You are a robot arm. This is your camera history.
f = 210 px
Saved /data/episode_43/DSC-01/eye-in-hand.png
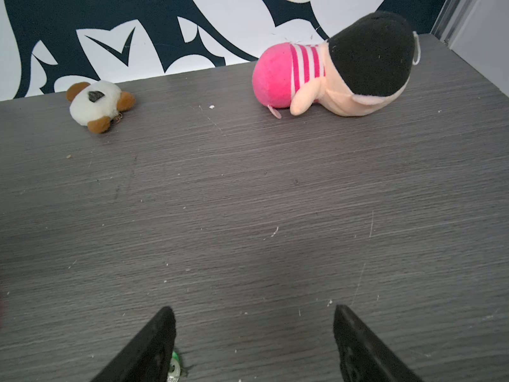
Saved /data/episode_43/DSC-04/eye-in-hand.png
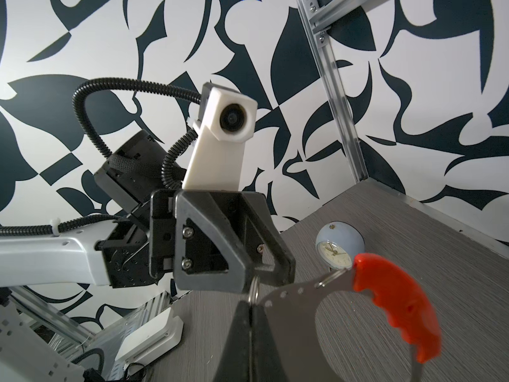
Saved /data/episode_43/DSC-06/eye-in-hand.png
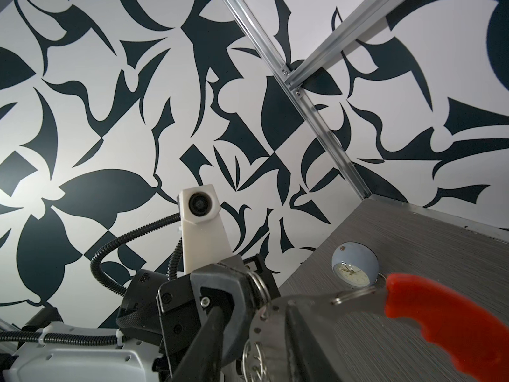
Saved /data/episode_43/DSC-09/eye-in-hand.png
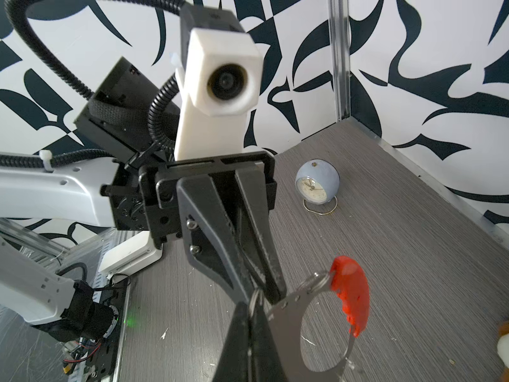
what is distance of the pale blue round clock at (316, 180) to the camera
41.9 cm
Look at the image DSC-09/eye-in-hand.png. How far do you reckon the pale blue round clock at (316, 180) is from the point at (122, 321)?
52.5 cm
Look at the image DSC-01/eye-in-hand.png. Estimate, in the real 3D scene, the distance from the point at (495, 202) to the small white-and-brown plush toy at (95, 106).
48.6 cm
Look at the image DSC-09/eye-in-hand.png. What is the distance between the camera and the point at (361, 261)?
38.5 cm
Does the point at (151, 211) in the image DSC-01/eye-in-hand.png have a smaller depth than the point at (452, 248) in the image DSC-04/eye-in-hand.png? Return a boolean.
true
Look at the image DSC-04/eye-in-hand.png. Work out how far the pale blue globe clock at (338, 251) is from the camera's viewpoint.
39.7 cm
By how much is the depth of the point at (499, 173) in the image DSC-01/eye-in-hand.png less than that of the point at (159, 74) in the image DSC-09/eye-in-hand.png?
27.0 cm
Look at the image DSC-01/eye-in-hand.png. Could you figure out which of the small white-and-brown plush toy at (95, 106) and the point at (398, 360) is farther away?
the small white-and-brown plush toy at (95, 106)
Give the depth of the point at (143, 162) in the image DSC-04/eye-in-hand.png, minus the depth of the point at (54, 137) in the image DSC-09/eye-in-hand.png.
-30.0 cm
